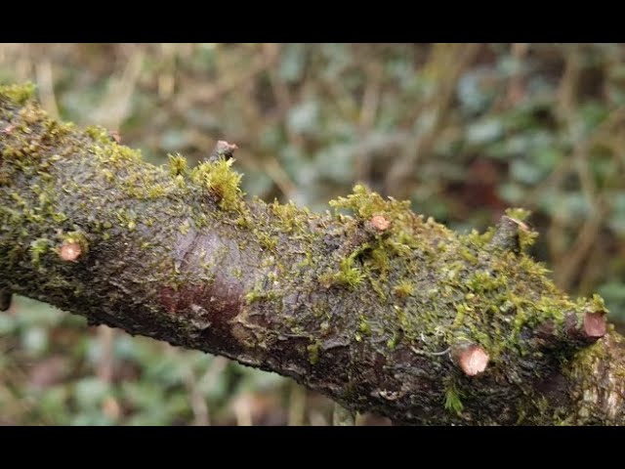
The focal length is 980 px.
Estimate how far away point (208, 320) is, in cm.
26.7
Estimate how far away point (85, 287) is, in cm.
26.3
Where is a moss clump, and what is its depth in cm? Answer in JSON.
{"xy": [368, 203], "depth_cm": 27.6}
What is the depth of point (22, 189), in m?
0.259
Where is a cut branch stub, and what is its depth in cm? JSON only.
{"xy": [574, 329], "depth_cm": 25.8}
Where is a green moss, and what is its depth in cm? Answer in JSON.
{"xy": [220, 182], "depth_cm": 27.4}
